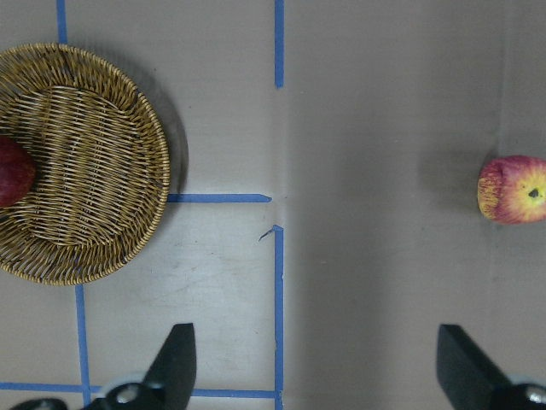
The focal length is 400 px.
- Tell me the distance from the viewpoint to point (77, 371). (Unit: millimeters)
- 492 millimeters or so.
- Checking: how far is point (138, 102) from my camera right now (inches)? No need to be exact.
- Looks like 16 inches.
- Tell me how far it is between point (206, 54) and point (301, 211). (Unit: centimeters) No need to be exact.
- That's roughly 20 centimeters.
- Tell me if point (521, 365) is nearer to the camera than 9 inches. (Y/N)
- N
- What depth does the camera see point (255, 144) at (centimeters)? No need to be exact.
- Around 44 centimeters.
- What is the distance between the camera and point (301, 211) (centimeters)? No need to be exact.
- Estimated at 45 centimeters.
